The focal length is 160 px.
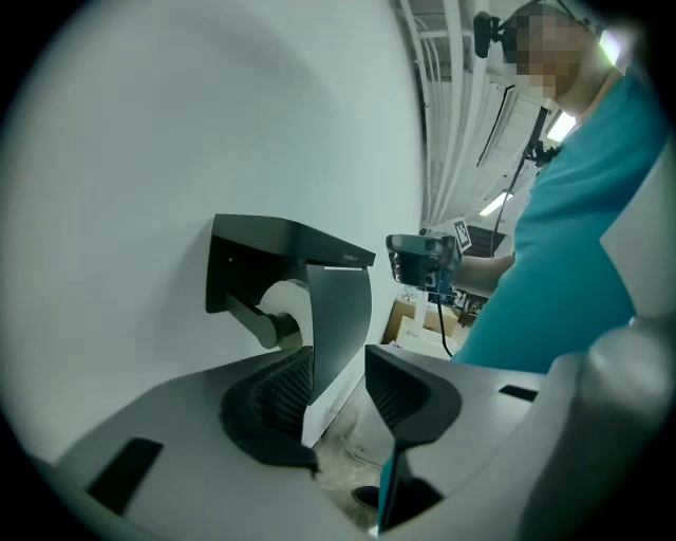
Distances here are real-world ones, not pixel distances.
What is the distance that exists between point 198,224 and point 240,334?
13.2cm

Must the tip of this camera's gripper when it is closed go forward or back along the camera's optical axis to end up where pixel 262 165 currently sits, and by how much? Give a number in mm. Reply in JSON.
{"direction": "forward", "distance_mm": 32}

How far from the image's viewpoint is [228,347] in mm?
156

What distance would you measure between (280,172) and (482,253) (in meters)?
4.789

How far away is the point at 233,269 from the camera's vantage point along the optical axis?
0.147 m

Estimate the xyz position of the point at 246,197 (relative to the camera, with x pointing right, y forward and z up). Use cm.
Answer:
(-9.2, 13.9, 7.4)

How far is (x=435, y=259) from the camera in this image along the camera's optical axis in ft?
0.936

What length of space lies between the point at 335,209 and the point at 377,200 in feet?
0.890

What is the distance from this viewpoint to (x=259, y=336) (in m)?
0.125

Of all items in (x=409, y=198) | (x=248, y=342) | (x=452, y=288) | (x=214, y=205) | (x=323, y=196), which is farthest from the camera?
(x=409, y=198)

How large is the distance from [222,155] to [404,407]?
21.6 cm

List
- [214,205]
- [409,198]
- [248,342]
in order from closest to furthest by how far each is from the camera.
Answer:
1. [214,205]
2. [248,342]
3. [409,198]

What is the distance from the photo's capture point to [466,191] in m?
2.441

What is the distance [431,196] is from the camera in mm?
2672

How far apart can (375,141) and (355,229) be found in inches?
10.57

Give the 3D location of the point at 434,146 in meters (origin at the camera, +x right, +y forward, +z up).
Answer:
(1.152, 1.444, 1.486)

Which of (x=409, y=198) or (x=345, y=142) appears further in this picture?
(x=409, y=198)

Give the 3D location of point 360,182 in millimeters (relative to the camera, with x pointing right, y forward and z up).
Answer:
(55, 353, 213)

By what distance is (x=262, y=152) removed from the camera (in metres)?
0.136

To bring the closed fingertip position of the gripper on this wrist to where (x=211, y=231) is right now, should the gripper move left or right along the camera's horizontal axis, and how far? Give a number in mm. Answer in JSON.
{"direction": "left", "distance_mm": 121}

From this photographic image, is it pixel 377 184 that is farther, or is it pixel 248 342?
pixel 377 184

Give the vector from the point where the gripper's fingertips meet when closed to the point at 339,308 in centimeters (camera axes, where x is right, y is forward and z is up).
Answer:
(-0.7, 2.3, 2.2)

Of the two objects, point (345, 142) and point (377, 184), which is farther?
point (377, 184)

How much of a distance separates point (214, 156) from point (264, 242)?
0.338 ft

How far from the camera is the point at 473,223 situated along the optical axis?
335.6 centimetres

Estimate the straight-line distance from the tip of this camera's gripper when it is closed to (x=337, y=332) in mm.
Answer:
22

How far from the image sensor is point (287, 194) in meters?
0.184
